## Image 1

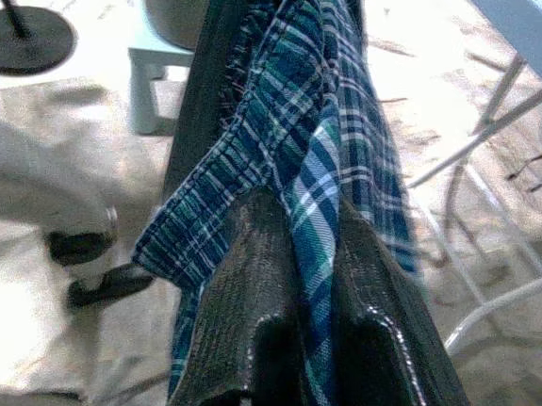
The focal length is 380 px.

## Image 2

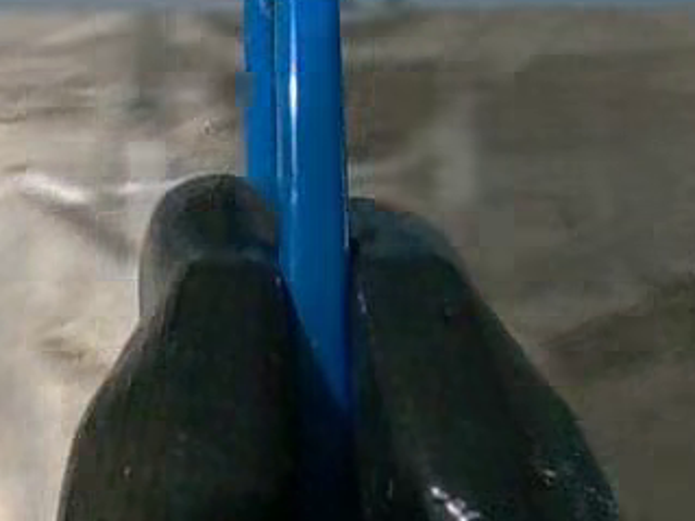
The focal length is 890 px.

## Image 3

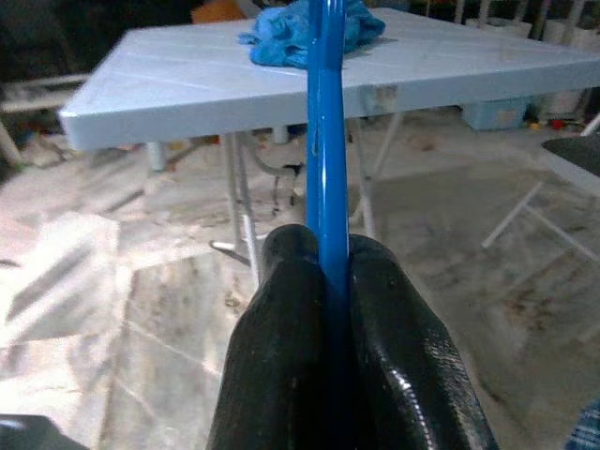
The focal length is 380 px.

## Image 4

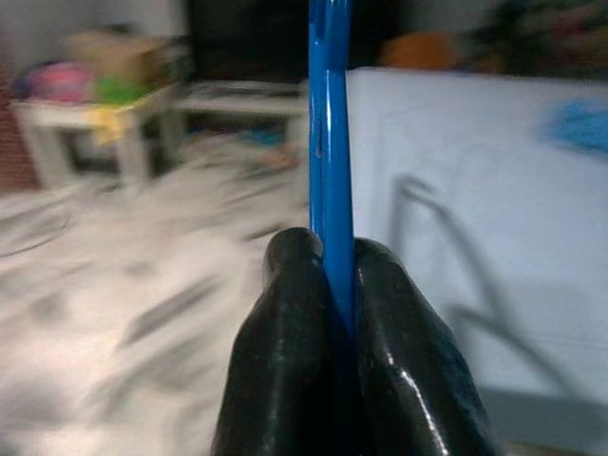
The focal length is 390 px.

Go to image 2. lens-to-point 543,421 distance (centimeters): 6.6
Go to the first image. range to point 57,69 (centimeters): 112.3
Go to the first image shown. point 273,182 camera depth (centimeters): 9.0
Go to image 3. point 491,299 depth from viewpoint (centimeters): 110.7
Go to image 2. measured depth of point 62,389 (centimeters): 96.1
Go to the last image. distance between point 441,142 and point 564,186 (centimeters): 14.1
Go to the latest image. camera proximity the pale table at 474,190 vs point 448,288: point 448,288
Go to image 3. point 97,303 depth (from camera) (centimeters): 117.5
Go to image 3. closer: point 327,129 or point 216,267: point 327,129
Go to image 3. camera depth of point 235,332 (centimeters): 6.8
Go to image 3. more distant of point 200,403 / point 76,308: point 76,308
